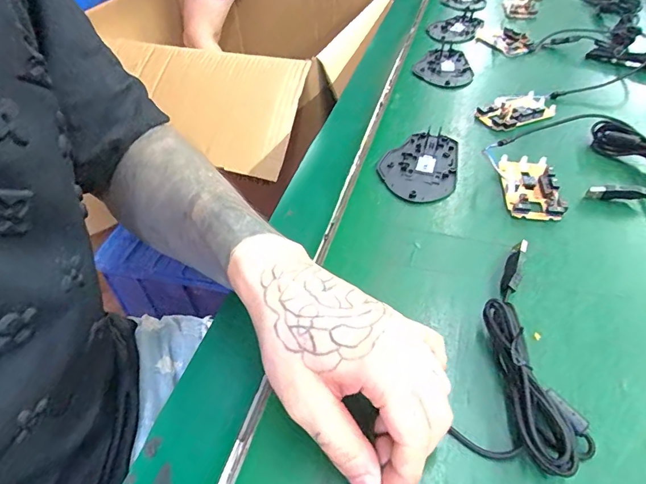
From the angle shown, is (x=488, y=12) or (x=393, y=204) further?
(x=488, y=12)

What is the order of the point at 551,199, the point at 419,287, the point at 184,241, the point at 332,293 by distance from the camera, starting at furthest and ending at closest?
the point at 551,199 → the point at 419,287 → the point at 184,241 → the point at 332,293

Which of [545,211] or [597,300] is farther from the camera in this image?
[545,211]

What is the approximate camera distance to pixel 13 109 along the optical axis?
20.6 cm

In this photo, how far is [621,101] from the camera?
1.712 feet

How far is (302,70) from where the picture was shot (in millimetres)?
588

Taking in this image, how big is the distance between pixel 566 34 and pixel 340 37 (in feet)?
1.461

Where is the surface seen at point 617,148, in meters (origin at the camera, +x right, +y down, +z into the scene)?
(0.293, -0.093, 0.420)

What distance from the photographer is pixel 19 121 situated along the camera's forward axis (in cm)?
20.8

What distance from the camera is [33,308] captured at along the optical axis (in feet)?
0.720

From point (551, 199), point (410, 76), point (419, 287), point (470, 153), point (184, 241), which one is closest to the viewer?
point (184, 241)

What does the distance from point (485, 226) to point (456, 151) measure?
0.357ft

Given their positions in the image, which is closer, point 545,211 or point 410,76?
point 545,211

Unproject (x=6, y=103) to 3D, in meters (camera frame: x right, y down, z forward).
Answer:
(-0.152, -0.067, 0.203)

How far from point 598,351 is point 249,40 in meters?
0.982

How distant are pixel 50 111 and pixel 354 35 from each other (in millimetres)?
765

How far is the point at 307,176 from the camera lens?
503 mm

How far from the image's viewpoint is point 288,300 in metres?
0.213

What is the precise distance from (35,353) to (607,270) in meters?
0.386

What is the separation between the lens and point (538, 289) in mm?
309

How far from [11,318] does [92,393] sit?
0.407ft

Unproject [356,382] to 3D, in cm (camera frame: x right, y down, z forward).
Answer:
(1.6, 6.6, 19.7)

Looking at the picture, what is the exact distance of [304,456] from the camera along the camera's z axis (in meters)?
0.239
